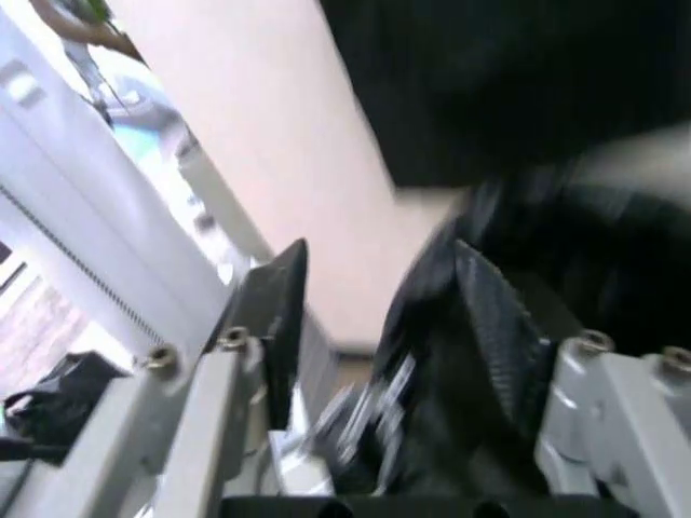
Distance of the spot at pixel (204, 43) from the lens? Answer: About 52.4 cm.
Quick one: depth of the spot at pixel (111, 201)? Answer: Roughly 107.1 cm.
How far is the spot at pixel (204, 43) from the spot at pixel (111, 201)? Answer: I get 74.9 cm.
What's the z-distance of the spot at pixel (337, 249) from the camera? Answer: About 72.3 cm.
